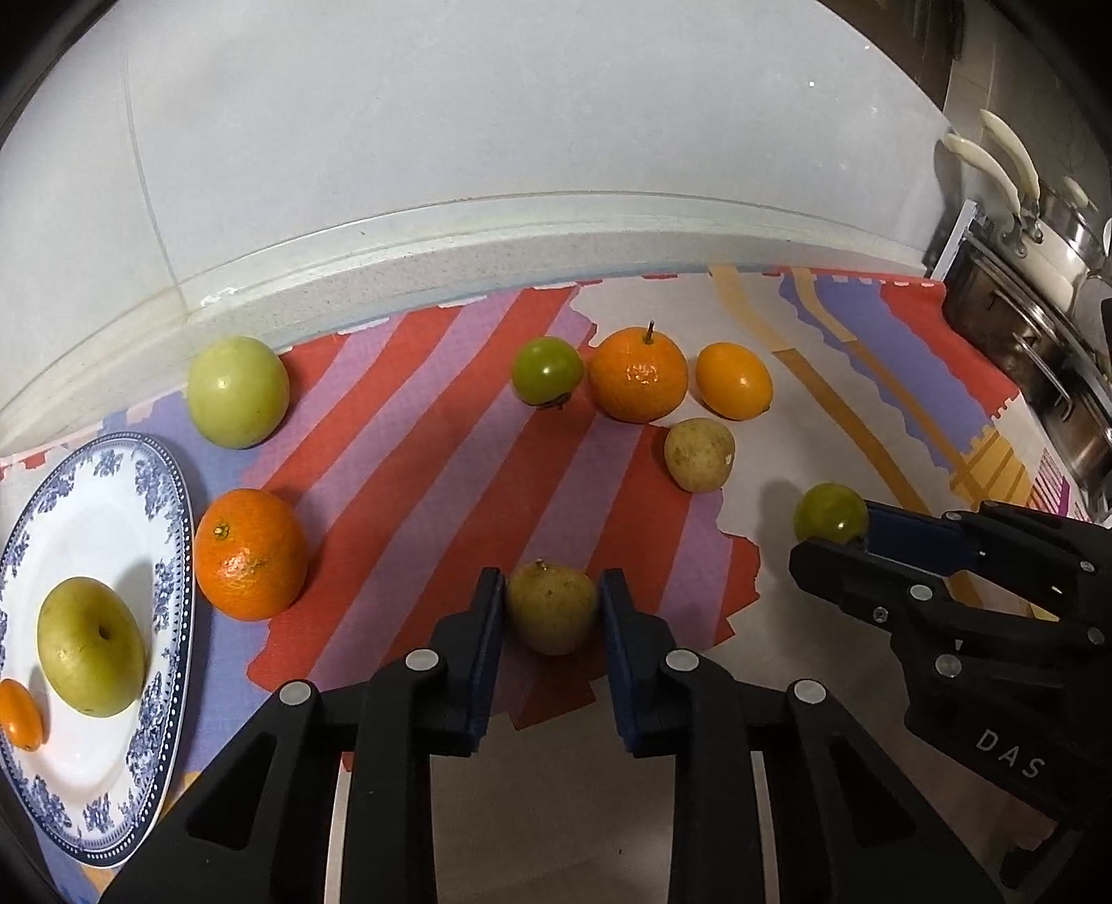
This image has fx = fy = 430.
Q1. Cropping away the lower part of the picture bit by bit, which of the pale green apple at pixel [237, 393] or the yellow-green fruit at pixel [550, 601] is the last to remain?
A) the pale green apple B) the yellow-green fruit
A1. A

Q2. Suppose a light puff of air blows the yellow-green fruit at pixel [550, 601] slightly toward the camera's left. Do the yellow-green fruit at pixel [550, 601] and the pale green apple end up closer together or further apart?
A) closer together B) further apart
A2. A

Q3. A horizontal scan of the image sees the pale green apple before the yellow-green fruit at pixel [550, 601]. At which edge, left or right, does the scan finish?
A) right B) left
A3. A

